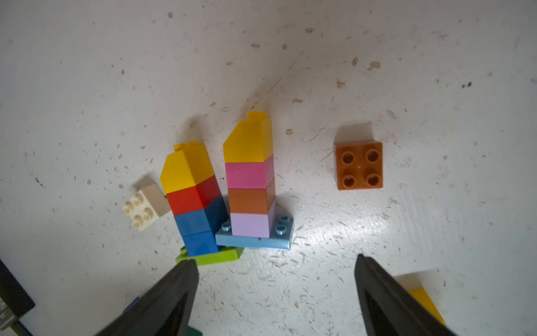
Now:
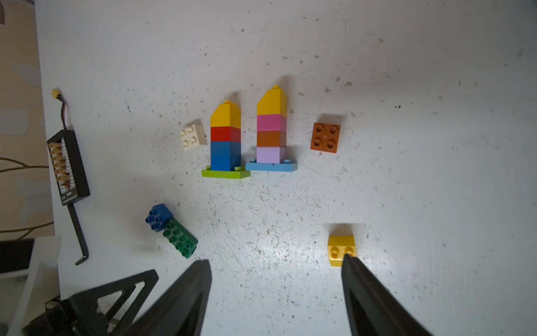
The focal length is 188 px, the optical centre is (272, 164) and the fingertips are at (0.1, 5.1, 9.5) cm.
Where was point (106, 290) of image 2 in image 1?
out of view
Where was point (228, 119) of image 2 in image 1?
[188, 174]
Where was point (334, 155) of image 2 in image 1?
[378, 188]
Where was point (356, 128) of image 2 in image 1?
[401, 135]
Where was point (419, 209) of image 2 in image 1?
[522, 235]
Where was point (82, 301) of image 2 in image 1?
out of view
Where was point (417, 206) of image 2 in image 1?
[518, 230]
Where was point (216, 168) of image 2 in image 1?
[194, 253]
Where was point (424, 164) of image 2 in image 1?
[522, 166]
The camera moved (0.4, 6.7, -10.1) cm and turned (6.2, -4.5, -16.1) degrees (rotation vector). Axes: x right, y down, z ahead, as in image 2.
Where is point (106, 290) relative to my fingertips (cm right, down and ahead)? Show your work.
Same point in image 1: out of view, so can't triangulate
Depth ≈ 20.9 cm
Right of the camera ≈ -18.5 cm
Down from the camera ≈ 13.1 cm
From the fingertips = (right, down, depth) - fingertips = (-18.5, 13.1, 20.9) - (0.1, 5.1, 9.5) = (-18.6, 8.0, 11.4) cm
Would closing now pinch that exact spot? no
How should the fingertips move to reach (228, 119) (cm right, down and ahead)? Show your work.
Same point in image 1: (188, 174)
Lens distortion: small
Without the rotation = (188, 174) rotated by (-6.2, 4.5, 16.1) degrees = (202, 173)
Parallax in y = 173 - 119 = 54 px
Pixels from centre = 173 - 164 = 9 px
Depth = (focal length × move down - pixels from centre × move ahead) / parallax = (188 × 6.7 - 9 × (-10.1)) / 54 = (1259.6 - (-90.9)) / 54 = 1350.5 / 54 = 25.0 cm
Right of the camera ≈ -5.9 cm
Down from the camera ≈ -5.6 cm
From the fingertips = (right, down, depth) - fingertips = (-5.9, -5.6, 25.0) - (0.1, 5.1, 9.5) = (-6.0, -10.7, 15.5) cm
Would closing now pinch that exact spot? no
